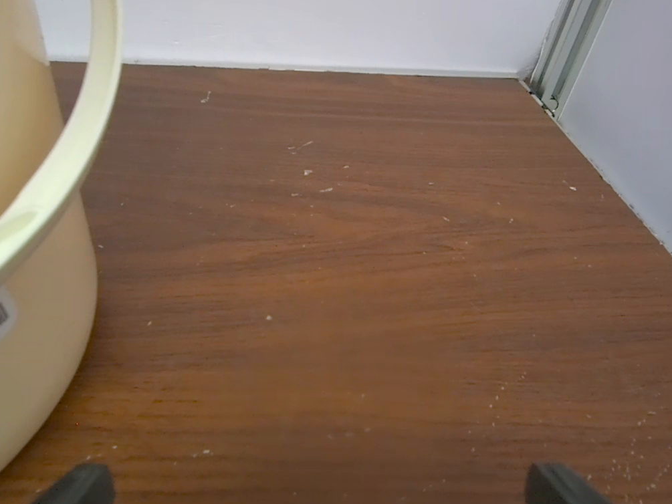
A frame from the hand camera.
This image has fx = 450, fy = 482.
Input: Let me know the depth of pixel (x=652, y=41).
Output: 390 millimeters
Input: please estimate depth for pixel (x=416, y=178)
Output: 339 millimeters
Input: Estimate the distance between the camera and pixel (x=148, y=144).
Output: 326 millimeters
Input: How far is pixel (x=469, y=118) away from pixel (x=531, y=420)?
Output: 271 millimeters
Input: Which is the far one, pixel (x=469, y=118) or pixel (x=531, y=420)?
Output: Pixel (x=469, y=118)
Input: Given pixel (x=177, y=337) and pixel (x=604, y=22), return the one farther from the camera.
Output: Pixel (x=604, y=22)
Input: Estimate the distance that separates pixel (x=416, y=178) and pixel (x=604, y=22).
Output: 270 millimeters
